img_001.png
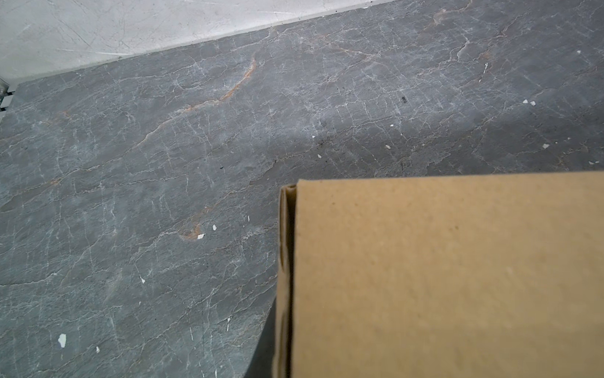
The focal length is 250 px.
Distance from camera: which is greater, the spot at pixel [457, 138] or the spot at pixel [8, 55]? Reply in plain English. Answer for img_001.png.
It would be the spot at pixel [8, 55].
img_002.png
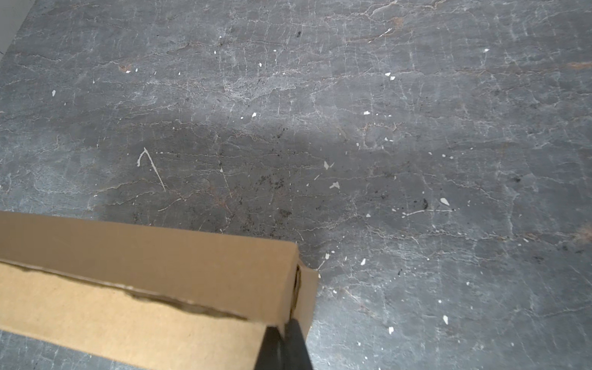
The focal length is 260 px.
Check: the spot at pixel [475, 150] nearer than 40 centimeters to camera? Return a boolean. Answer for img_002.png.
true
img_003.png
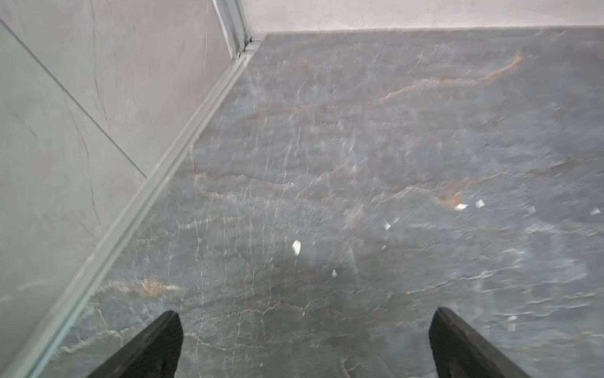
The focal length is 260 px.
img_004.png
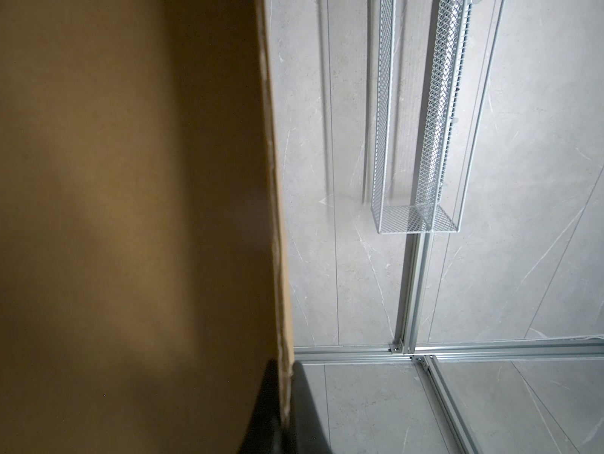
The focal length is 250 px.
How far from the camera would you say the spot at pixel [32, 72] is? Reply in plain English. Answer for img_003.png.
I'd say 21.4 centimeters.
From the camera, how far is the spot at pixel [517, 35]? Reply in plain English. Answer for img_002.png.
30.3 centimeters from the camera.
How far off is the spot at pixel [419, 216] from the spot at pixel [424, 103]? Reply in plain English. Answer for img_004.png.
~19.0 centimeters
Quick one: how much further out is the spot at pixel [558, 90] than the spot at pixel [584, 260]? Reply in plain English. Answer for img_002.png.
Estimated 4.0 centimeters.
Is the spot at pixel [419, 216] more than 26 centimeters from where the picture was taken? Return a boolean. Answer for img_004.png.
true
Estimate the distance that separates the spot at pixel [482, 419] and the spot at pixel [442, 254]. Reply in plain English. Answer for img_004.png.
About 36.4 centimeters apart.
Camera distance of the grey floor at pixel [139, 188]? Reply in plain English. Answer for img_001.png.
The camera is 26.1 centimeters from the grey floor at pixel [139, 188].
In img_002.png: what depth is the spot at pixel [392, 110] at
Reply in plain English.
It's about 30.0 centimeters away.
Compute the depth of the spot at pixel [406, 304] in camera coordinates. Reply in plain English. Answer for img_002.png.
Approximately 25.1 centimeters.
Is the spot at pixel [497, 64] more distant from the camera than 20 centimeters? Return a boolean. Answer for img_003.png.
true
